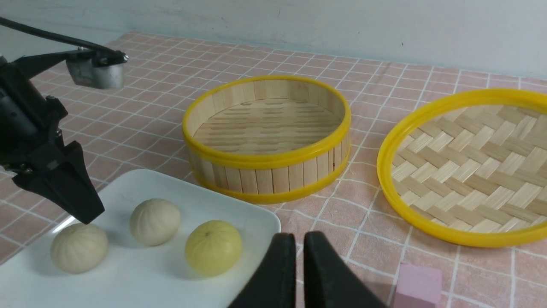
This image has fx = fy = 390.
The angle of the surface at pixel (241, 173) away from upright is 1°.
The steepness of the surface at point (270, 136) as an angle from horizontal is 4°.
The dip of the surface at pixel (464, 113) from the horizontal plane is 29°.
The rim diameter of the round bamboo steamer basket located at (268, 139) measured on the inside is 0.218m.
